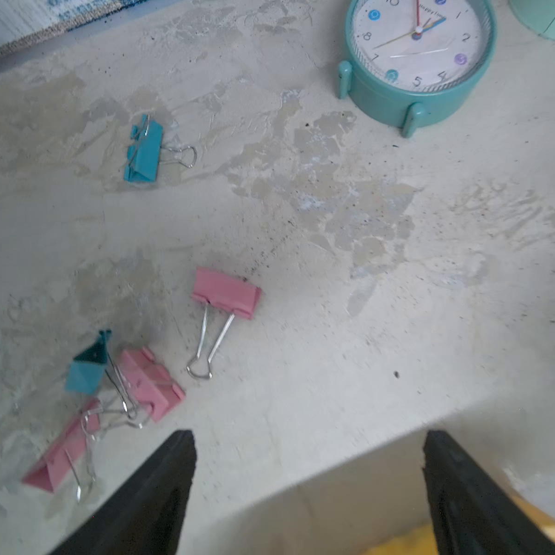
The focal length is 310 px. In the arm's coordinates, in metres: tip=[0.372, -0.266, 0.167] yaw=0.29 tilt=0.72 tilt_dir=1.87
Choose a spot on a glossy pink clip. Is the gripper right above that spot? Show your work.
Glossy pink clip: at (224, 292)
Where the gripper would land: (314, 390)
Gap right in the image ≈ -0.069 m
Gap up in the image ≈ 0.069 m
Image right, in the arm's axes = (cos(yaw), sin(yaw)) = (cos(0.29), sin(0.29)) = (0.958, 0.286)
Image up, in the arm's axes = (-sin(yaw), cos(yaw)) = (-0.286, 0.958)
Move = gap right × image right + gap up × image up = -0.069 × (0.958, 0.286) + 0.069 × (-0.286, 0.958) = (-0.086, 0.046) m
New position = tip + move = (0.372, -0.266) + (-0.086, 0.046) = (0.286, -0.220) m
Length of the move = √((-0.086)² + 0.046²) = 0.098 m
Lined up (within 0.02 m)? 0.098 ≥ 0.02, so no
